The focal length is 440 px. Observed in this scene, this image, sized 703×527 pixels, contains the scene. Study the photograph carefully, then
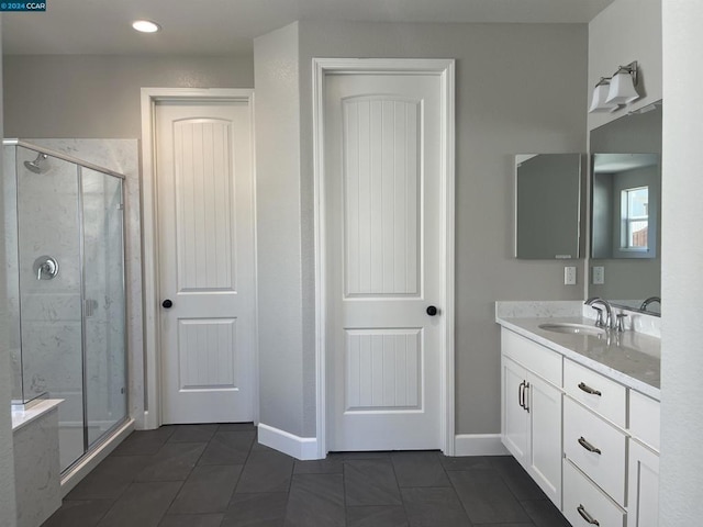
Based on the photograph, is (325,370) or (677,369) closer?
(677,369)

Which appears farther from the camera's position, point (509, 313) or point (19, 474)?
point (509, 313)

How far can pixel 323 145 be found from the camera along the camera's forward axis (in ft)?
8.77

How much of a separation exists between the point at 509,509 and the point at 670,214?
184cm

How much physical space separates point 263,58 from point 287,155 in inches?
26.0

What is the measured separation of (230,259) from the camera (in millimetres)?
3238

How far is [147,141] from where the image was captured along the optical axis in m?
3.14

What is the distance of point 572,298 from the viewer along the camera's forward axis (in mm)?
2773

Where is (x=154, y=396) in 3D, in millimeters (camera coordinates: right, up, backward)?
(-1420, -961, -3186)

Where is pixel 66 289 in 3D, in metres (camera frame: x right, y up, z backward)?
(-1.67, -0.15, -2.59)

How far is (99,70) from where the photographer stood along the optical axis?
3.13 meters

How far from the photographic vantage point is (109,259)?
9.86 ft

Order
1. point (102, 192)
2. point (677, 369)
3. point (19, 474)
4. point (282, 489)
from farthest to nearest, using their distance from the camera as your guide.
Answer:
point (102, 192) > point (282, 489) > point (19, 474) > point (677, 369)

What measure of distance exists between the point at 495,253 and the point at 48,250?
2.60 metres

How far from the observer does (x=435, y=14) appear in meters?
2.58

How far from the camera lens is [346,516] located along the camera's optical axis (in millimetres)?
2148

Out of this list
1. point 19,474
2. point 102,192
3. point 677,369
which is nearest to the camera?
point 677,369

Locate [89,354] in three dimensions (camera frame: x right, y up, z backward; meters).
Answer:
(-1.65, -0.57, -2.78)

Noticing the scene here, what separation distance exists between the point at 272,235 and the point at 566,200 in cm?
181

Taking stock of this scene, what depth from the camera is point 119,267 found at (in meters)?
3.11

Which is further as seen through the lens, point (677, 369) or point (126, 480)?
point (126, 480)

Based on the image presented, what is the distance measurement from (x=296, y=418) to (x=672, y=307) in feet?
7.43

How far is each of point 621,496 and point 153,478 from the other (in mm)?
2330
